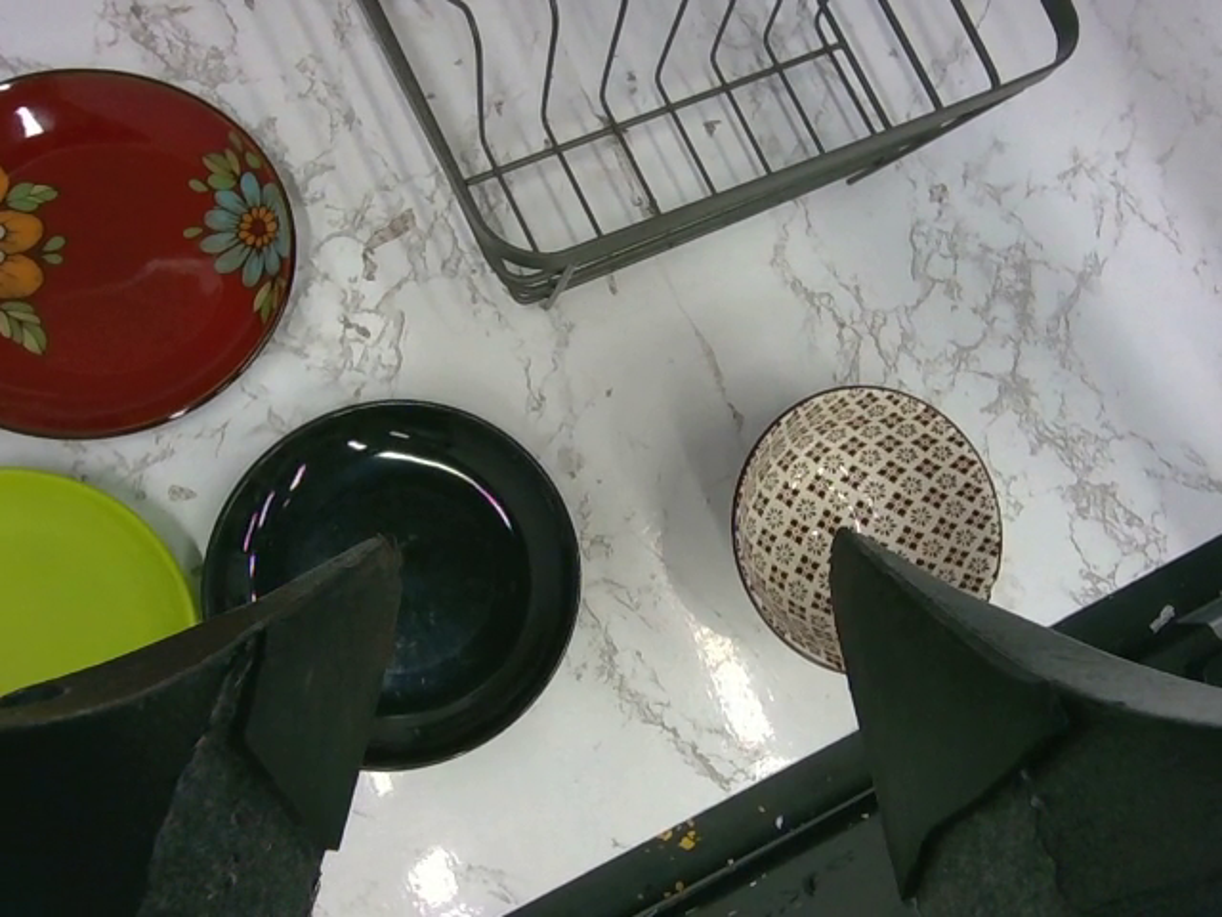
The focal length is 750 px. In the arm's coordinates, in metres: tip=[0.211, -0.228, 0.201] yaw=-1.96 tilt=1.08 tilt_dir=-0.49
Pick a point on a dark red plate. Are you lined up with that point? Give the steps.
Dark red plate: at (125, 249)
Spot straight below the gripper: (546, 583)
Offset right in the image ≈ -0.182 m
Offset up in the image ≈ 0.140 m
Image right, in the arm's axes = (cos(yaw), sin(yaw)) = (cos(-1.96), sin(-1.96)) = (-0.379, -0.925)
Image up, in the arm's axes = (-sin(yaw), cos(yaw)) = (0.925, -0.379)
Move = offset right × image right + offset up × image up = -0.182 × (-0.379, -0.925) + 0.140 × (0.925, -0.379) = (0.198, 0.115) m
Goal = tip + move = (0.211, -0.228) + (0.198, 0.115) = (0.409, -0.113) m
Distance to move = √(0.198² + 0.115²) = 0.229 m
Lined up (within 0.02 m)? 0.229 ≥ 0.02, so no
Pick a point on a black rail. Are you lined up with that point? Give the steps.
Black rail: at (751, 814)
Spot straight below the gripper: (546, 583)
Offset right in the image ≈ 0.097 m
Offset up in the image ≈ -0.104 m
Image right, in the arm's axes = (cos(yaw), sin(yaw)) = (cos(-1.96), sin(-1.96)) = (-0.379, -0.925)
Image up, in the arm's axes = (-sin(yaw), cos(yaw)) = (0.925, -0.379)
Move = offset right × image right + offset up × image up = 0.097 × (-0.379, -0.925) + (-0.104) × (0.925, -0.379) = (-0.133, -0.050) m
Goal = tip + move = (0.211, -0.228) + (-0.133, -0.050) = (0.078, -0.278) m
Distance to move = √((-0.133)² + (-0.050)²) = 0.142 m
Lined up (within 0.02 m)? 0.142 ≥ 0.02, so no
